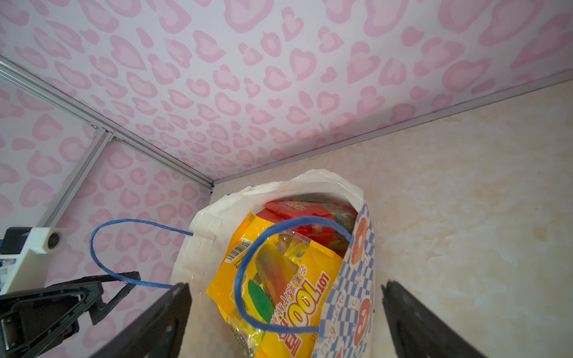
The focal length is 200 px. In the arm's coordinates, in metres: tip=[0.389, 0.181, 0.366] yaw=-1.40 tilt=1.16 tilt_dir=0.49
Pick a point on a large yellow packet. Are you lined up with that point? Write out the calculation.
Large yellow packet: pixel (293, 269)
Going straight down, the gripper lands at: (408, 313)
Offset right in the picture ≈ -0.079 m
Offset up in the picture ≈ 0.041 m
Picture right, in the arm's axes = (cos(yaw), sin(yaw)) = (cos(-1.40), sin(-1.40)) = (0.170, -0.985)
Picture up, in the arm's axes = (-sin(yaw), cos(yaw)) = (0.985, 0.170)
Move = offset right × picture right + offset up × picture up = -0.079 × (0.170, -0.985) + 0.041 × (0.985, 0.170) = (0.027, 0.085) m
Target = tip + move = (0.389, 0.181) + (0.027, 0.085) = (0.416, 0.266) m
Distance to move = √(0.027² + 0.085²) = 0.089 m
Lined up (within 0.02 m)? 0.089 ≥ 0.02, so no
